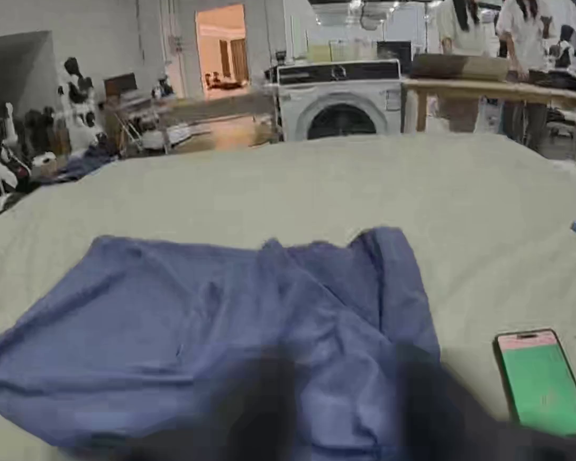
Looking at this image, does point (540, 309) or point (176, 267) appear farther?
point (176, 267)

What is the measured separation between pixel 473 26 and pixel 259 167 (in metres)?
1.789

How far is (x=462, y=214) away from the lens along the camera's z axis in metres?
0.470

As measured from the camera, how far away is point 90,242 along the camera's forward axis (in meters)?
0.579

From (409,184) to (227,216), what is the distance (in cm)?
39.0

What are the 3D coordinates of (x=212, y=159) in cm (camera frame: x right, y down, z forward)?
(-27.2, -24.5, 102.9)

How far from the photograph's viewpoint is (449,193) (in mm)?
550

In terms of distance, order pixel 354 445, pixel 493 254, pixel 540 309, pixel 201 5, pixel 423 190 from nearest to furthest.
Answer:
1. pixel 354 445
2. pixel 540 309
3. pixel 493 254
4. pixel 423 190
5. pixel 201 5

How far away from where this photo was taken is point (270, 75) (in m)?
2.608

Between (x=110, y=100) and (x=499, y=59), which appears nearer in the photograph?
(x=499, y=59)

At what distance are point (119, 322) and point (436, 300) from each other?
0.407 meters

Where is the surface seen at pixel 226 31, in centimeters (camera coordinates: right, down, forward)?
(-151.4, -419.2, 550.8)

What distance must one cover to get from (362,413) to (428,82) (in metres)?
1.420

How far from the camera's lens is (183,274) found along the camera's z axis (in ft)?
1.385

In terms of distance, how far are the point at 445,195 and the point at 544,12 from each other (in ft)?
7.129

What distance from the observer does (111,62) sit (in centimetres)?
452.6

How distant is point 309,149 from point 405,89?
666 millimetres

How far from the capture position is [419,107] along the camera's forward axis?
4.216 ft

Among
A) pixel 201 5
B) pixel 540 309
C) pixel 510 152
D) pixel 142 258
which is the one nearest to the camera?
pixel 540 309

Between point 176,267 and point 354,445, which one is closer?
point 354,445

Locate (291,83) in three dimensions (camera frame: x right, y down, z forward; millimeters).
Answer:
(-2, -688, 1308)

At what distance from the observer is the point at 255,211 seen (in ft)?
1.970

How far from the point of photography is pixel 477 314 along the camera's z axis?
0.287 meters
